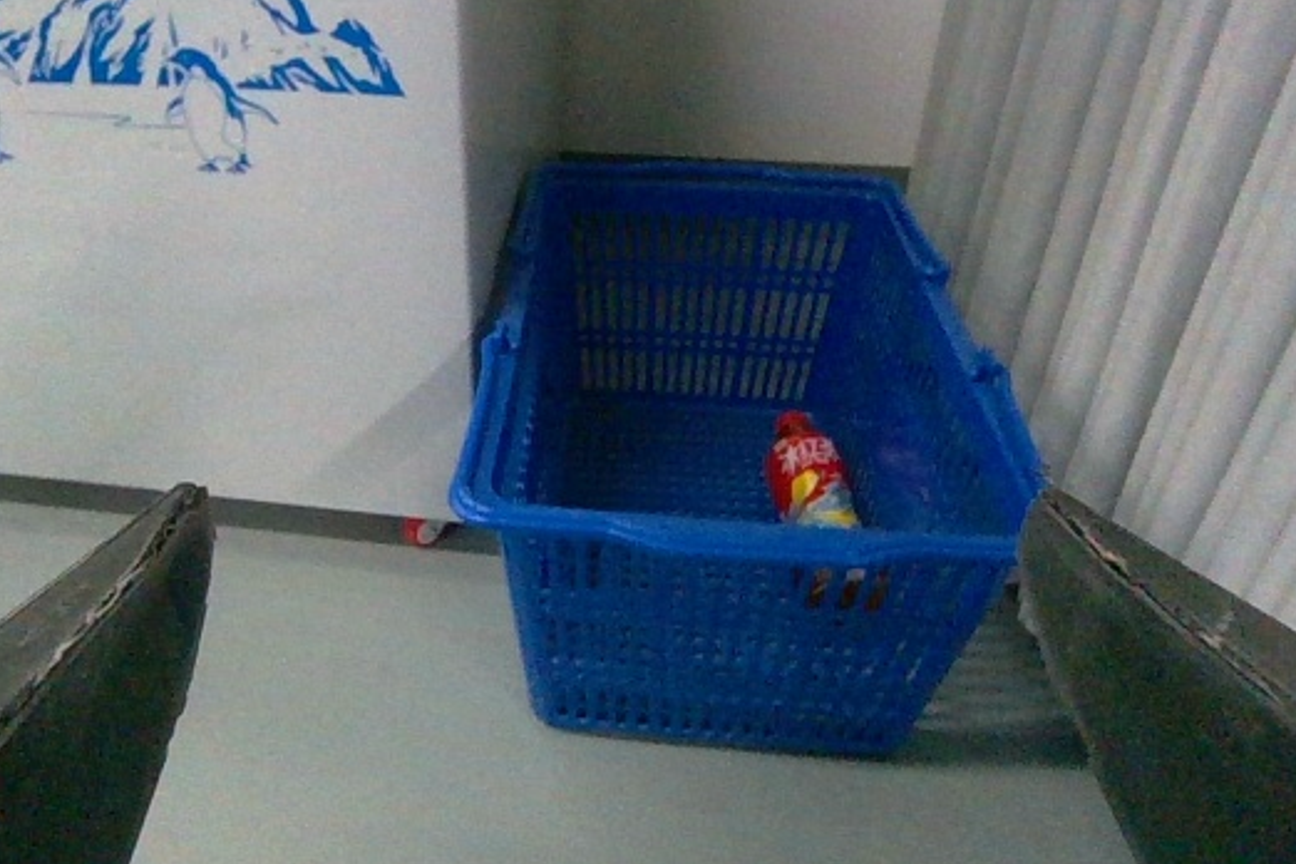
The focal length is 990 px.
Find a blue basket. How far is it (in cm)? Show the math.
Location: (726, 624)
Edges: (469, 426), (1037, 485)
Size in pixels = sqrt((1037 - 469)**2 + (485 - 426)**2) = 571 px
Real size ~ 31.9 cm
Depth = focal length * real size / size in pixels = 990 * 31.9 / 571 = 55.3 cm
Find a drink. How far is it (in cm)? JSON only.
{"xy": [805, 472], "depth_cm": 80.4}
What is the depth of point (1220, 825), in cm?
7.6
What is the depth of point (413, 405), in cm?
73.0
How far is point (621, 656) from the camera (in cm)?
64.5
